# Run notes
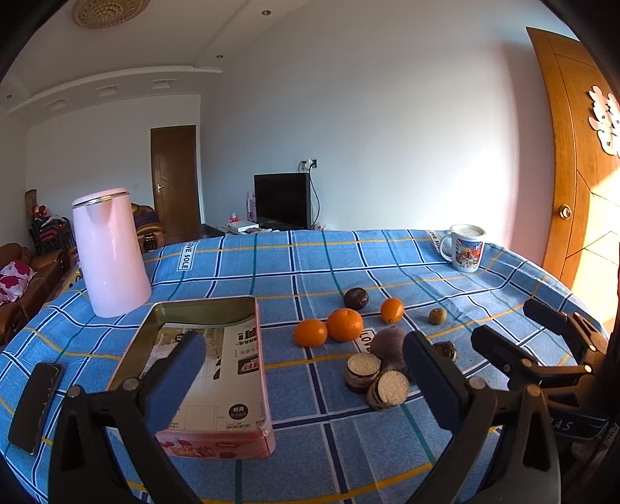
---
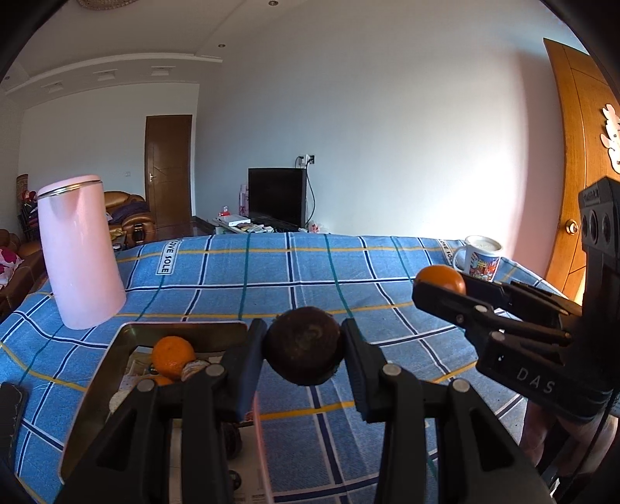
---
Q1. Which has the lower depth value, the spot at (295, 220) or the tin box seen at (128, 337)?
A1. the tin box seen at (128, 337)

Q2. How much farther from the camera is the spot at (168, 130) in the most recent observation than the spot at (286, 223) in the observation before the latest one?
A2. 122.5 cm

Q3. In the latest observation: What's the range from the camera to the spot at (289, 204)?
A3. 173.6 cm

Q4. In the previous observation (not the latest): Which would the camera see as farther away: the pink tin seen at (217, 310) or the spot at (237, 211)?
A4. the spot at (237, 211)

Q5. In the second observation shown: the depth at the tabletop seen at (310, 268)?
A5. 42.4 cm

